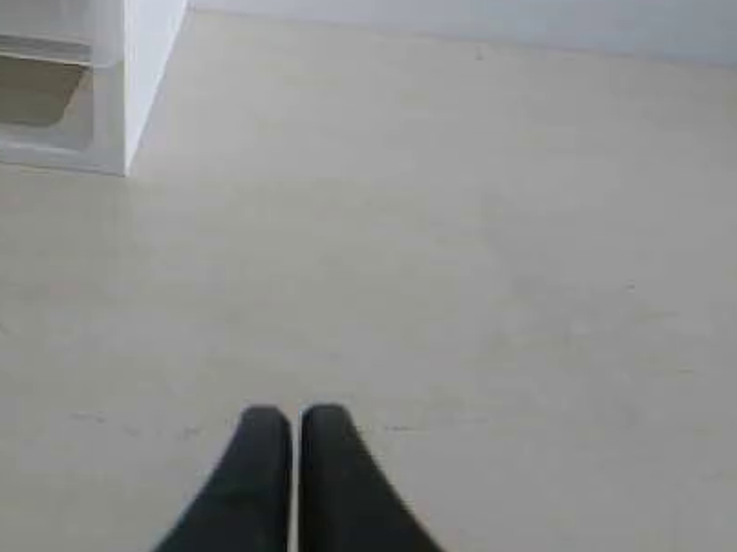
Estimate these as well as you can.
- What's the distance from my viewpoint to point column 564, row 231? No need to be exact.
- 51 centimeters
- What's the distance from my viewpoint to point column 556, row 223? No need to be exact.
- 51 centimeters
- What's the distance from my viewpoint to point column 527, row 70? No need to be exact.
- 68 centimeters
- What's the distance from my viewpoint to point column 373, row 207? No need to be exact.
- 49 centimeters
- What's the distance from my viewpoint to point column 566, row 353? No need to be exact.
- 42 centimeters
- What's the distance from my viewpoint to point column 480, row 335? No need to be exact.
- 42 centimeters
